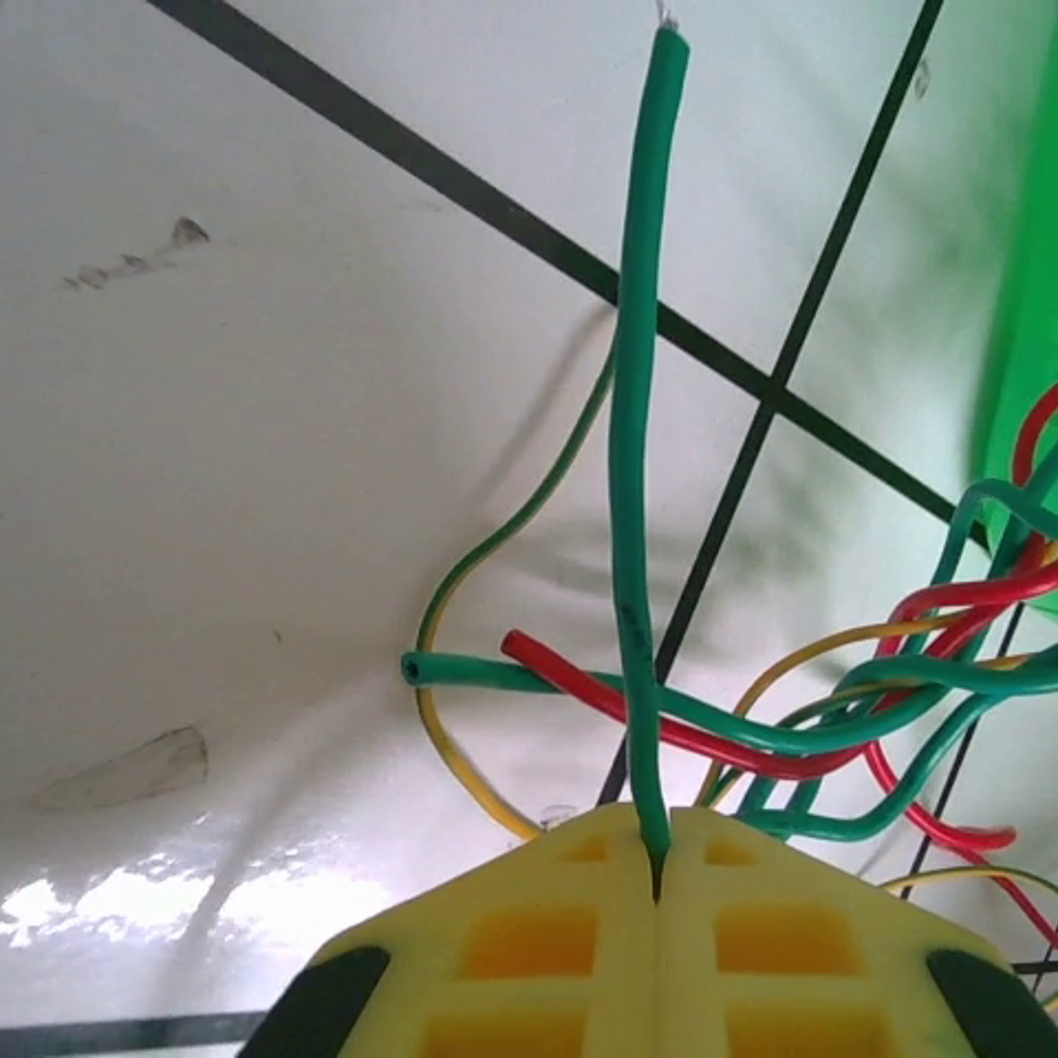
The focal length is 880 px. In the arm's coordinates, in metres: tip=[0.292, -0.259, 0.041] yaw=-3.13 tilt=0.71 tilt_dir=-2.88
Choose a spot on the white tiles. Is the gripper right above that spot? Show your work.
White tiles: at (274, 444)
Spot straight below the gripper: (505, 737)
Error right in the image ≈ -0.024 m
Error up in the image ≈ 0.043 m
Image right, in the arm's axes = (cos(yaw), sin(yaw)) = (cos(-3.13), sin(-3.13)) = (-1.000, -0.012)
Image up, in the arm's axes = (-sin(yaw), cos(yaw)) = (0.012, -1.000)
Move = error right × image right + error up × image up = -0.024 × (-1.000, -0.012) + 0.043 × (0.012, -1.000) = (0.025, -0.043) m
Target = tip + move = (0.292, -0.259) + (0.025, -0.043) = (0.317, -0.302) m
Length of the move = √(0.025² + (-0.043)²) = 0.050 m
Lined up (within 0.02 m)? 0.050 ≥ 0.02, so no
